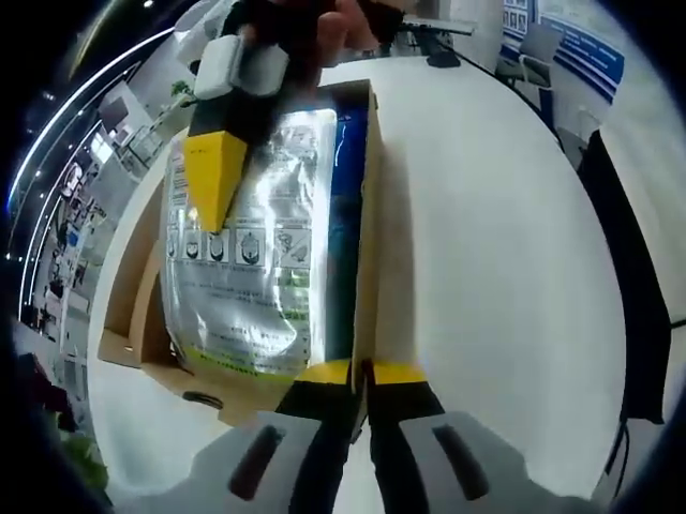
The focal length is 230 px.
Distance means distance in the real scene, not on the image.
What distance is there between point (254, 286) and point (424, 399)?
0.09m

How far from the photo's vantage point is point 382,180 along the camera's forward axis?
0.757ft

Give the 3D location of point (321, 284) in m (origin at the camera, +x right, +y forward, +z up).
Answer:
(-0.015, 0.098, -0.010)

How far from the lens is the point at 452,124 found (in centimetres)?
25.5

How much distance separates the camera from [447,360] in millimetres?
147

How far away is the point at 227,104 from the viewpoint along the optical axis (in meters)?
0.07

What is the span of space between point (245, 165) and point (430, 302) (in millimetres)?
156

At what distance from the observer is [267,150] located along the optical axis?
93mm

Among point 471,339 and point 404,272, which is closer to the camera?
point 471,339

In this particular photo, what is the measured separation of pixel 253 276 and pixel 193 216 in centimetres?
5.1

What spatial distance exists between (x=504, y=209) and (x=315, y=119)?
19.4cm

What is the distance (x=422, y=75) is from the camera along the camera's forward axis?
1.150 feet

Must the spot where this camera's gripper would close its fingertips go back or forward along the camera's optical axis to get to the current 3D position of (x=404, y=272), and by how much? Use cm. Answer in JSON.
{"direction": "forward", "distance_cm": 5.9}

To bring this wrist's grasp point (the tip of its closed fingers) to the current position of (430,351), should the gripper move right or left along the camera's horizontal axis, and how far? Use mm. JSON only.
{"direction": "right", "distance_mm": 58}

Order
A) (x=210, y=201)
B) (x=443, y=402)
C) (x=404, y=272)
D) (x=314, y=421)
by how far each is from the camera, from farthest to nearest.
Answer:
(x=404, y=272) → (x=443, y=402) → (x=210, y=201) → (x=314, y=421)

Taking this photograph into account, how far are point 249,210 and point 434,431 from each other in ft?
0.38

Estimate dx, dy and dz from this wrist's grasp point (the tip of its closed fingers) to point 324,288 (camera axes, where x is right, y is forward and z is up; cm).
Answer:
(-1.1, -2.6, 3.8)

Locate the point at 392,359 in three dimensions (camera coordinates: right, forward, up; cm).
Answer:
(2.8, 15.7, -7.4)

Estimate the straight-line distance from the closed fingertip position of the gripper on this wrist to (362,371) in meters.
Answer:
0.02

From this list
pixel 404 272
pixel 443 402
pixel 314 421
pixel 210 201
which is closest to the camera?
pixel 314 421

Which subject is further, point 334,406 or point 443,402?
point 443,402

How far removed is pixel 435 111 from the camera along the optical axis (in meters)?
0.28

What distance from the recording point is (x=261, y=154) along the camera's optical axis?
0.09m

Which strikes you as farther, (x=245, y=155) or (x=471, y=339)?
(x=471, y=339)

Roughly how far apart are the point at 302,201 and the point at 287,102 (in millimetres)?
56

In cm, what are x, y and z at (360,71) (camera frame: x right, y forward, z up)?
(1.1, 41.2, 46.7)

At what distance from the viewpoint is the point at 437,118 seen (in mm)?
266
